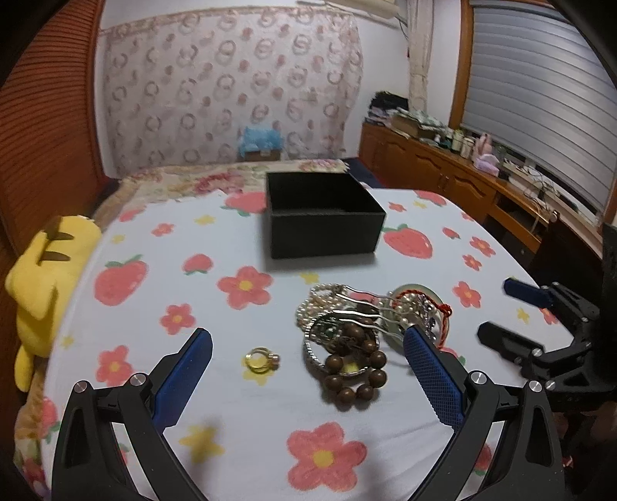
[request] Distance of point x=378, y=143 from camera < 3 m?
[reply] yes
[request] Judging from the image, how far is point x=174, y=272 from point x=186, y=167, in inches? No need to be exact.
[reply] around 50 in
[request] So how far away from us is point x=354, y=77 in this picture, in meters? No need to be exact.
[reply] around 1.68 m
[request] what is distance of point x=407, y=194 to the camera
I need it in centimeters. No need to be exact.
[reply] around 45 cm
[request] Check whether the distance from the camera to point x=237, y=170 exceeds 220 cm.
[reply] no
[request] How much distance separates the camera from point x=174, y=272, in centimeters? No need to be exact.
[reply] around 24 cm
